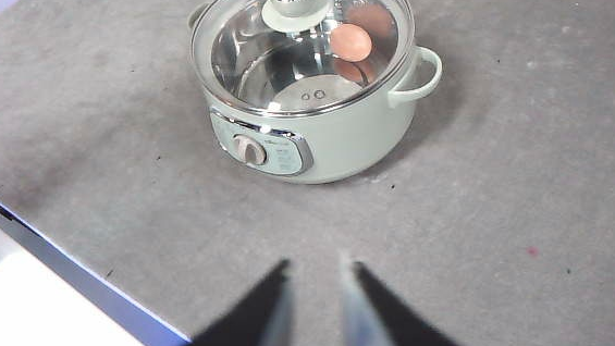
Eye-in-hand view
Tracing a straight line with your finger from the knob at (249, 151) toward the egg at (352, 42), do you move left or right?
Answer: right
Were the photo printed and hung upside down on a wall, which of the knob or the egg at (352, 42) would be seen nearer the floor?
Answer: the egg
If the egg at (352, 42) were moved slightly rightward in the frame, would it get farther from the knob in the image?
Answer: yes
For the sentence 'the pot at (306, 56) is ___ than the egg at (352, 42)', which word would give a wrong statement, smaller or bigger?
Answer: smaller
Holding which one near the lens would let the robot see less of the scene, the pot at (306, 56) or the egg at (352, 42)?
Answer: the pot
